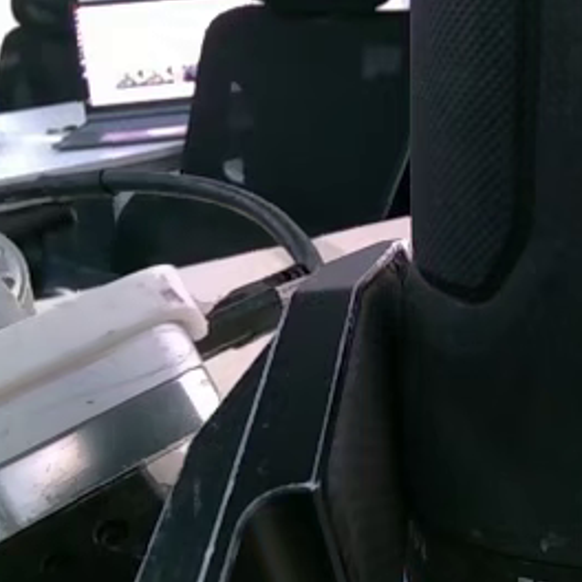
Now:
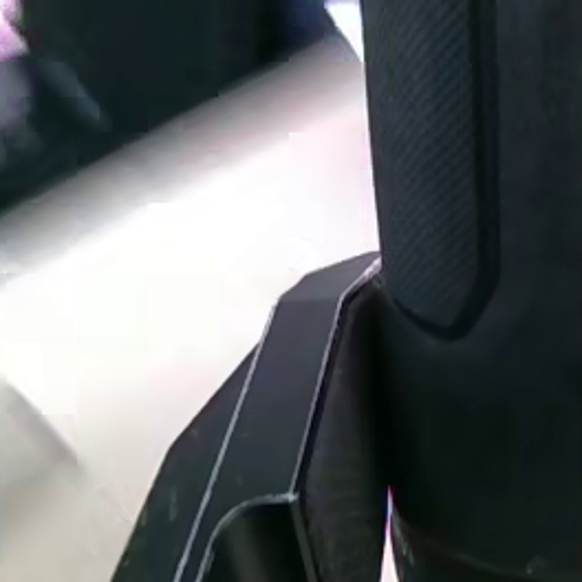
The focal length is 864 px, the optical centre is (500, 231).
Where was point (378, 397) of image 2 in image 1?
on the gripper
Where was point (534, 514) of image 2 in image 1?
on the gripper
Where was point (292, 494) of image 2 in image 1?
on the gripper
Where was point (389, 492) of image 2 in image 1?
on the gripper
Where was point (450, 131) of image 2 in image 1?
on the gripper
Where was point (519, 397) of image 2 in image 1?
on the gripper
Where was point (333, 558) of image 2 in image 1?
on the gripper
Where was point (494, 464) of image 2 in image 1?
on the gripper
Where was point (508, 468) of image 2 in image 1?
on the gripper
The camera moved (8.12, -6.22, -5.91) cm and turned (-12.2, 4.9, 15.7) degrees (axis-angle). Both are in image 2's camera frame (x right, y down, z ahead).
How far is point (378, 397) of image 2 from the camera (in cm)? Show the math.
Match in image 1: it moves with the camera, so can't triangulate
Depth ~ 8.3 cm
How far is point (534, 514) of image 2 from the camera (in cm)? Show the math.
Match in image 1: it moves with the camera, so can't triangulate
Depth ~ 7.6 cm
